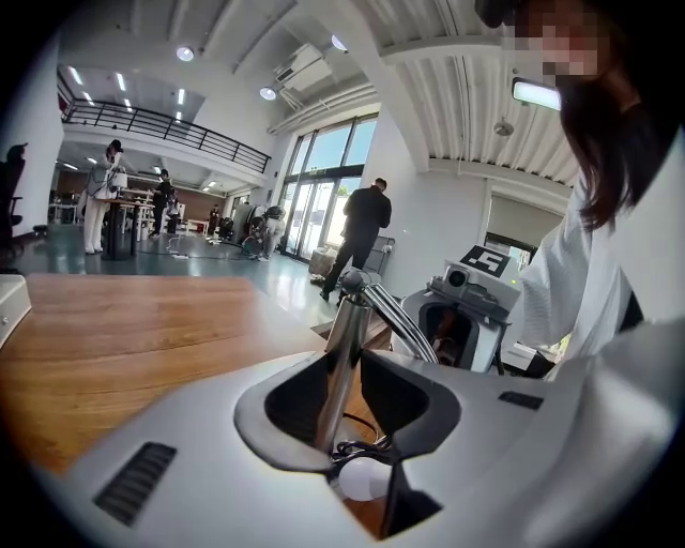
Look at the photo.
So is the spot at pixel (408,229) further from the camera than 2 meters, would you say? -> yes
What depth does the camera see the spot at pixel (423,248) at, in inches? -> 100.2 inches
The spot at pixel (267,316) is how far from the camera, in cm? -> 49.9 centimeters
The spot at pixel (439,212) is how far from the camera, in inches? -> 93.7 inches
